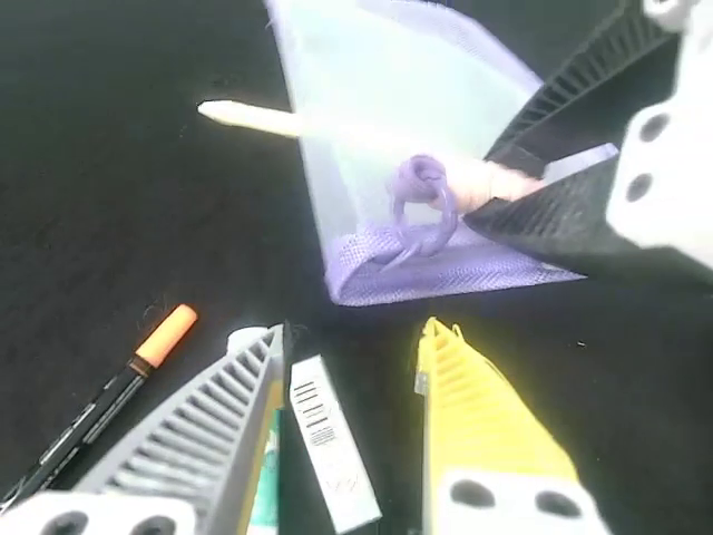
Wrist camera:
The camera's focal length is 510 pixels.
Q1. How far away from the viewer does the surface at column 583, row 507 sit?
A) 38 millimetres
B) 70 millimetres
C) 21 millimetres
A1. B)

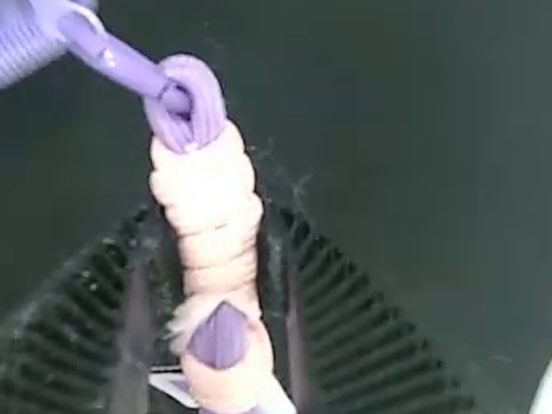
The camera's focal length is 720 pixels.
Q2. How far away from the viewer does the surface at column 317, row 157 sit?
A) 325 millimetres
B) 603 millimetres
A2. A)

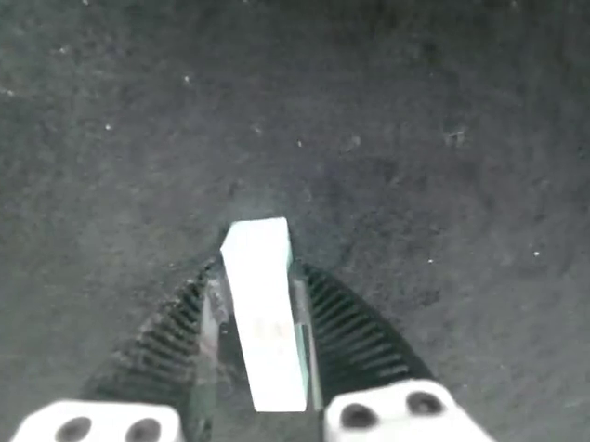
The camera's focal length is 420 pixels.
Q3. How far away from the viewer does the white block seen at column 262, row 315 sit?
A) 292 millimetres
B) 190 millimetres
C) 81 millimetres
D) 124 millimetres
A3. D)

